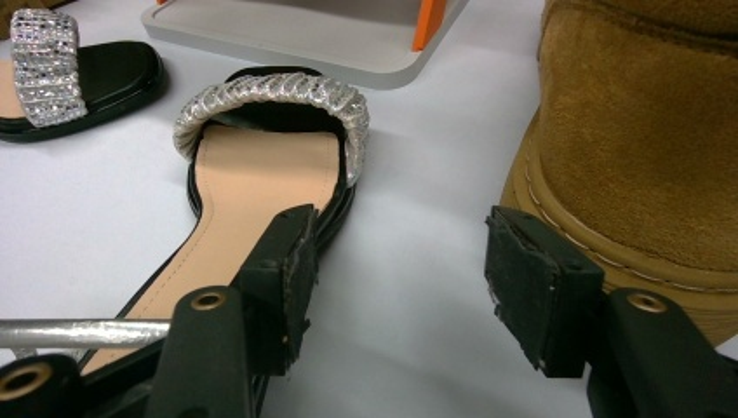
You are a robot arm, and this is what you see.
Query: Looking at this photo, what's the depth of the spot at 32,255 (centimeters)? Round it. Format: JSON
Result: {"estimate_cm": 18}
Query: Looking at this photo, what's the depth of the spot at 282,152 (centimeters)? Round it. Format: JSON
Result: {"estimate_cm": 19}
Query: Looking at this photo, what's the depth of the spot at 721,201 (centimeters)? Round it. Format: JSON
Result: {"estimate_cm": 9}
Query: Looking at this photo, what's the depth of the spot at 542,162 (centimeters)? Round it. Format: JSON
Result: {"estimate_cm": 12}
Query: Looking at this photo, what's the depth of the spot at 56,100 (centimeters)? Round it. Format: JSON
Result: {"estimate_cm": 22}
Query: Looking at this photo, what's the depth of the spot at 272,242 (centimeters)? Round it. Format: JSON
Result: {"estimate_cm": 8}
